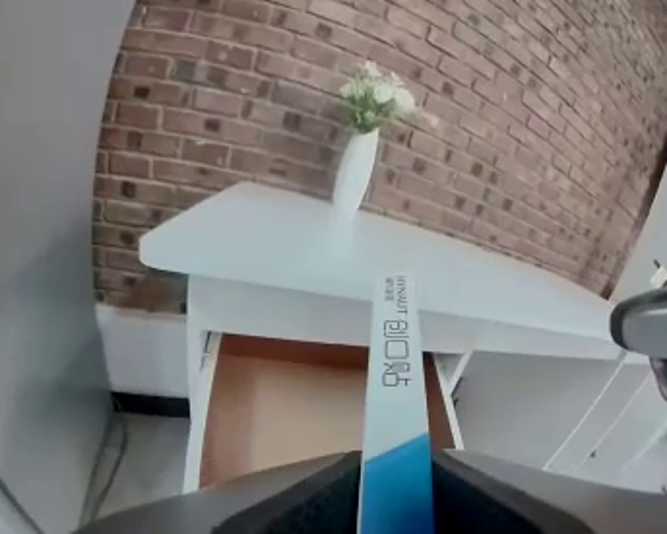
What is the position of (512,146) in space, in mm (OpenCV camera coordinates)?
(562, -415, 821)

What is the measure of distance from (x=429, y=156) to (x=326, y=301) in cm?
68.7

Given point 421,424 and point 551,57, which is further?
point 551,57

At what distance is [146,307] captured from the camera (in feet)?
2.56

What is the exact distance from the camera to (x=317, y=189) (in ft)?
2.54

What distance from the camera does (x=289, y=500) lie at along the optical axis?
67 millimetres

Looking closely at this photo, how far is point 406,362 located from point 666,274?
137.8 centimetres

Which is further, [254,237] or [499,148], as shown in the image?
[499,148]

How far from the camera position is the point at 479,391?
887 mm

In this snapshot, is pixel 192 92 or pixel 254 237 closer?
pixel 254 237

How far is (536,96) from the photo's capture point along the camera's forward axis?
2.529ft

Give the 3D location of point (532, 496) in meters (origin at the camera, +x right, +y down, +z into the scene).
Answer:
(0.049, 0.059, 0.050)

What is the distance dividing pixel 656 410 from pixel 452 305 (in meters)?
1.63

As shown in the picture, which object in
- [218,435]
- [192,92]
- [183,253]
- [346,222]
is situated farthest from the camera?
[192,92]

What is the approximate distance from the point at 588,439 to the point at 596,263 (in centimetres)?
89.3

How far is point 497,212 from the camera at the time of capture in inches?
35.30

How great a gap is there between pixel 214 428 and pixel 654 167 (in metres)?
2.07

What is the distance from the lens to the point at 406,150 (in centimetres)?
77.7

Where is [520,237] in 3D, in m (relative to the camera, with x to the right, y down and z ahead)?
(0.686, -0.127, 0.951)

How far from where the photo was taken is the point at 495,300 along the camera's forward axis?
0.29m

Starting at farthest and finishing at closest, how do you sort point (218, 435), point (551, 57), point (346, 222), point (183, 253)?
point (551, 57), point (346, 222), point (218, 435), point (183, 253)

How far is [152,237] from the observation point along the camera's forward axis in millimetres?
202

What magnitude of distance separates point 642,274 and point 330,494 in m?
1.78
